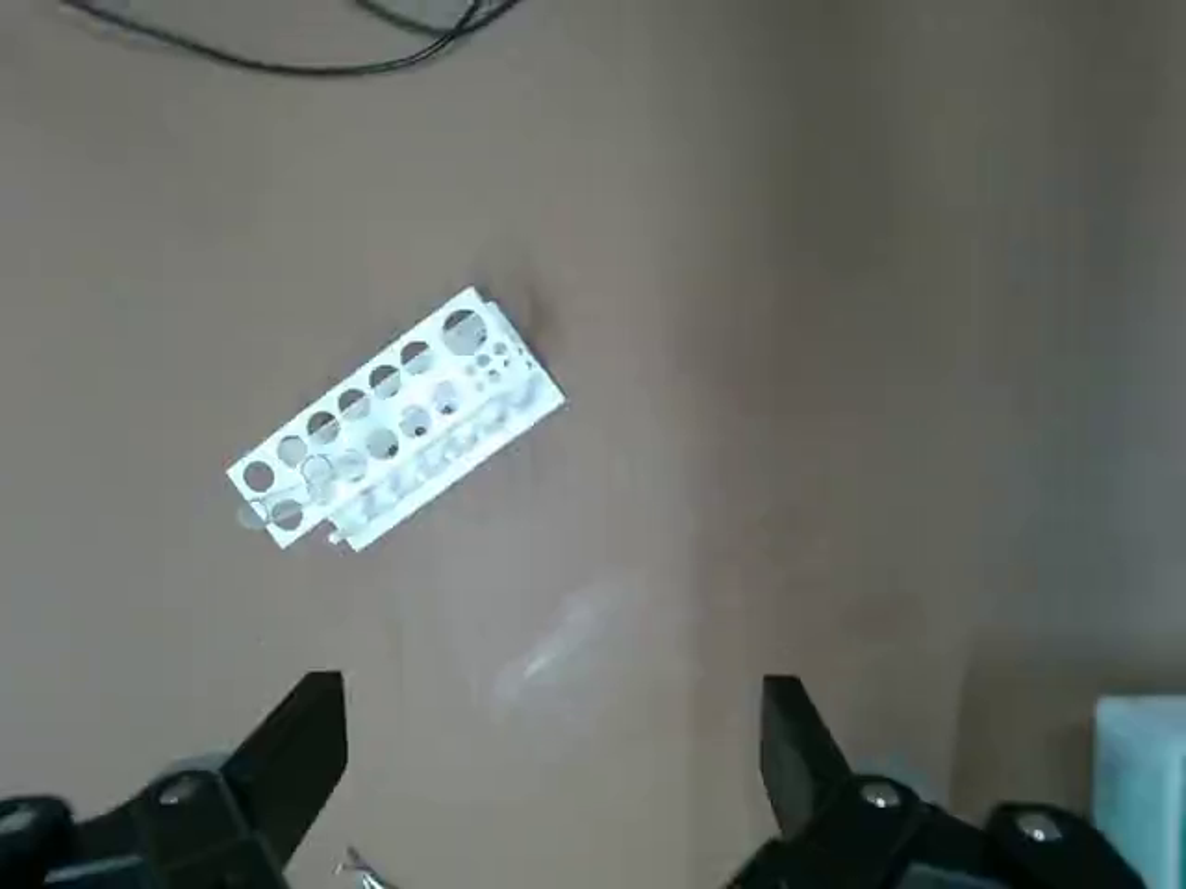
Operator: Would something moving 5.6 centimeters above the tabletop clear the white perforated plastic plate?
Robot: No
